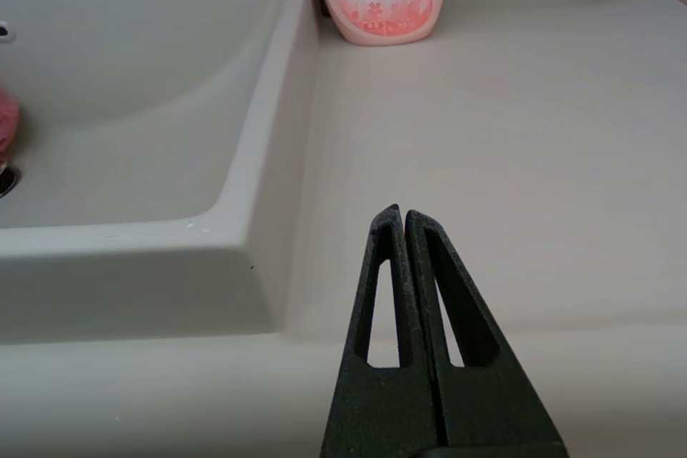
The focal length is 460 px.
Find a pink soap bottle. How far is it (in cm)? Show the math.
Location: (382, 10)
Edges: (330, 15), (439, 15)
Size in the image = 439 - 330 = 109 px
True size ~ 9.4 cm
Depth = focal length * true size / size in the image = 460 * 9.4 / 109 = 39.7 cm
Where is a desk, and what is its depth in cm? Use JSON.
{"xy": [557, 164], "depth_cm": 28.5}
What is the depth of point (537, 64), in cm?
37.0
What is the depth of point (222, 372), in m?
0.189
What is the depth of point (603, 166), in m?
0.281
